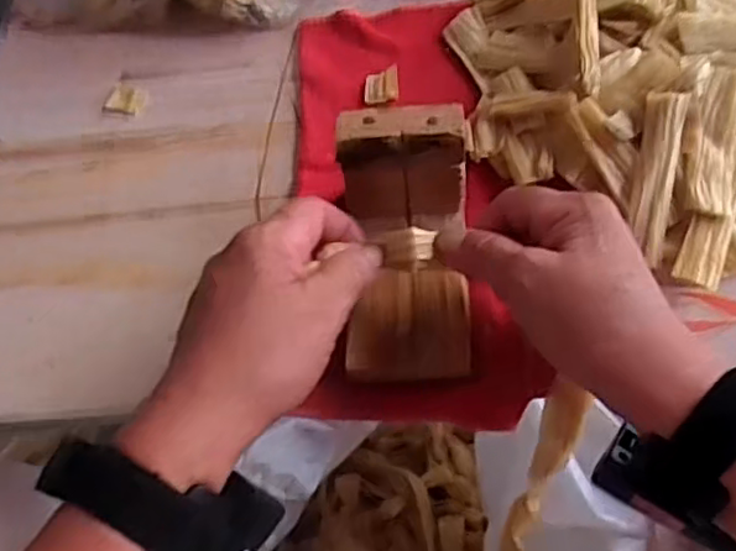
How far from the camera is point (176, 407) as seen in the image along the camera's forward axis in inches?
11.27

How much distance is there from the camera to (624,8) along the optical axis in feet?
1.45

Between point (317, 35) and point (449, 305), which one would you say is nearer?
point (449, 305)

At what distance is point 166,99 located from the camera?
0.49m

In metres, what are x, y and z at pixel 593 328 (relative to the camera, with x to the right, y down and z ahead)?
(0.086, 0.020, 0.296)

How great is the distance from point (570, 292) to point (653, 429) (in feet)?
0.20

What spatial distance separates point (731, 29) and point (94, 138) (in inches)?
14.74

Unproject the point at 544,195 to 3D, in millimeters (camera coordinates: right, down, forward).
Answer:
(77, -35, 336)

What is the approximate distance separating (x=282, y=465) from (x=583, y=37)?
316 millimetres

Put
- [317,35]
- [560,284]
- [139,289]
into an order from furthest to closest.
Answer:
[317,35] > [139,289] > [560,284]

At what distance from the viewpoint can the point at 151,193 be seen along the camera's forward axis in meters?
0.46

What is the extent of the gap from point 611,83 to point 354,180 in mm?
152

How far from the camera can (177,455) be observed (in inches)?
10.99

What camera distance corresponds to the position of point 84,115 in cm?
49.5

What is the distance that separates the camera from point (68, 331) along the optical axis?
0.42m

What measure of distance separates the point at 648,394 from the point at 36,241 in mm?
340

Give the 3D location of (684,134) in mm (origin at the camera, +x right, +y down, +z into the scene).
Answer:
(162, -72, 394)

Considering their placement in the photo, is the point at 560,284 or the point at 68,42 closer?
the point at 560,284

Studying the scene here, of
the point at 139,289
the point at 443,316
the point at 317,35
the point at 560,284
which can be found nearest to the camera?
the point at 560,284

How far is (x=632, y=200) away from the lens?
394 mm

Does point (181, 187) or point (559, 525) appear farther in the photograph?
point (559, 525)

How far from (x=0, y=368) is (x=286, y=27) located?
271mm

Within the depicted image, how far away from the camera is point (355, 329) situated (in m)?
0.38
